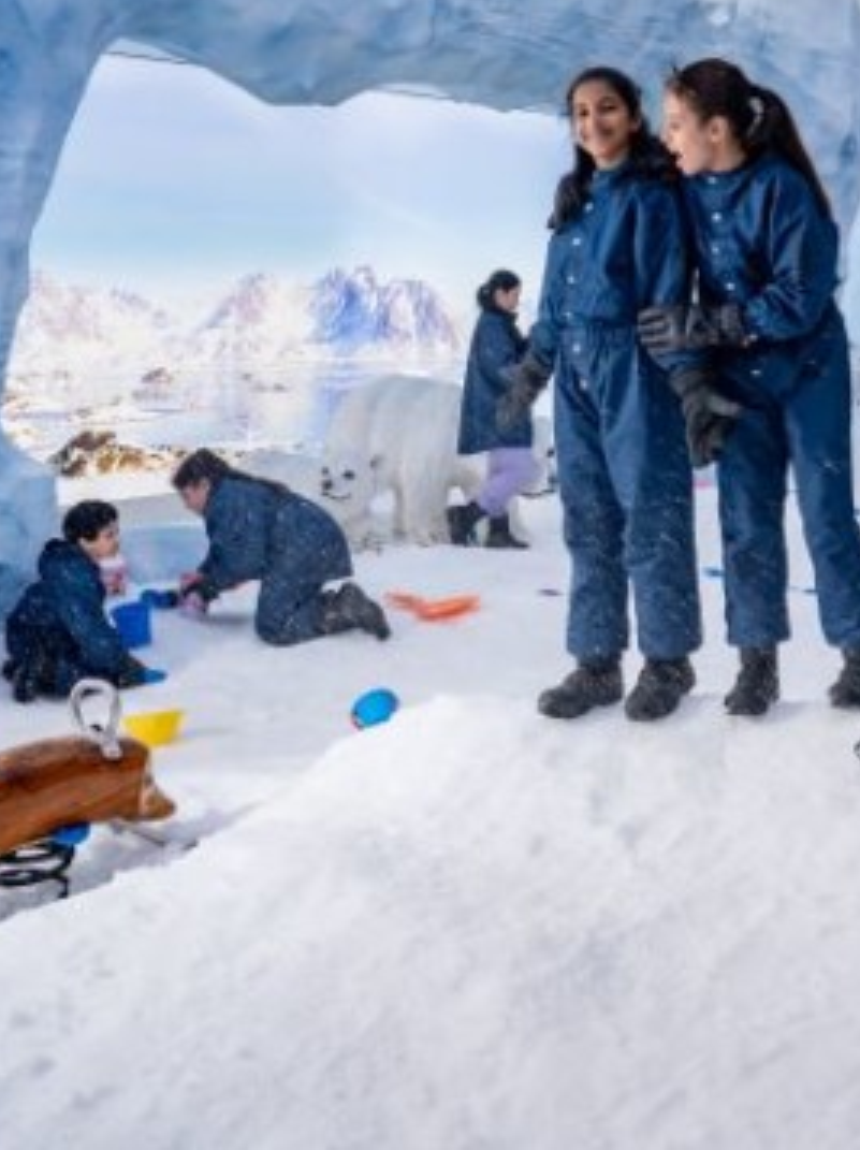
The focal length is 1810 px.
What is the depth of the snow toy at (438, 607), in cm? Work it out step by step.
Opposite edges: (385, 602), (480, 605)
True size ≈ 40.7 cm
Size in pixels = sqrt((480 - 385)^2 + (605 - 602)^2) = 95 px
Depth = focal length * true size / size in pixels = 1810 * 40.7 / 95 = 775.4 cm
